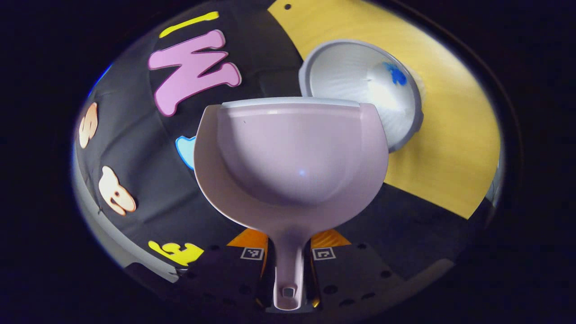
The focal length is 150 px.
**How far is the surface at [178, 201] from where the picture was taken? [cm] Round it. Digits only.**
41

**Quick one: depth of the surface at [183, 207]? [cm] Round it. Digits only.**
42

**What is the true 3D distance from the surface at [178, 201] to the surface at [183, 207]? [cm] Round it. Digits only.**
3

